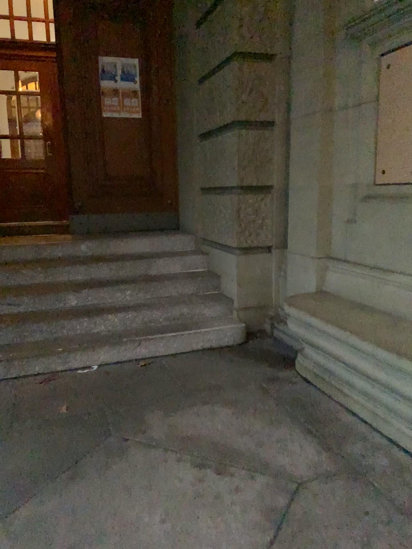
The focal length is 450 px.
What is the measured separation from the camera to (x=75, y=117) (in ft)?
15.7

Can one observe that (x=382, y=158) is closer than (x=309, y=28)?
Yes

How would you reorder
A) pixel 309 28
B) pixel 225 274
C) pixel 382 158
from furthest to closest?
1. pixel 225 274
2. pixel 309 28
3. pixel 382 158

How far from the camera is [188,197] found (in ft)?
16.3

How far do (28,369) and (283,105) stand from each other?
111 inches

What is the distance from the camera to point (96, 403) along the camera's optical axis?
8.85ft

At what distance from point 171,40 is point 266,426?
13.7 ft

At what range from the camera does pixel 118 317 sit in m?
3.71

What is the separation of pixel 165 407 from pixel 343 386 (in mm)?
1033

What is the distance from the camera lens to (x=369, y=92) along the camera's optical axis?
286 cm

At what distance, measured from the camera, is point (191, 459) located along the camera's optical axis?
2109 millimetres

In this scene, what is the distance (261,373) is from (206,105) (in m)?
2.47

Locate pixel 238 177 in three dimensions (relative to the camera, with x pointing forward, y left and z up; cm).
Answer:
(376, -27, 75)

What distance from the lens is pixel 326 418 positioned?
2.45 m

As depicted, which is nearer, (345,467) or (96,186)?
(345,467)

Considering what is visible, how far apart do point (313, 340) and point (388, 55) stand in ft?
5.74

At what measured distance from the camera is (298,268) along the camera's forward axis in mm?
3555

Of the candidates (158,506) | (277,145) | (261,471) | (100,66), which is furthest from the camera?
(100,66)

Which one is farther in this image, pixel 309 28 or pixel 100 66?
pixel 100 66

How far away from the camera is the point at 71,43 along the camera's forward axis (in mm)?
4691

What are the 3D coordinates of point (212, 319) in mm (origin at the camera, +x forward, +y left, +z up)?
(3807, -61, -428)

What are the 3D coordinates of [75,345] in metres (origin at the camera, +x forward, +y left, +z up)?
(3.41, 0.98, -0.58)

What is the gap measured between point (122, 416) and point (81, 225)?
9.42ft
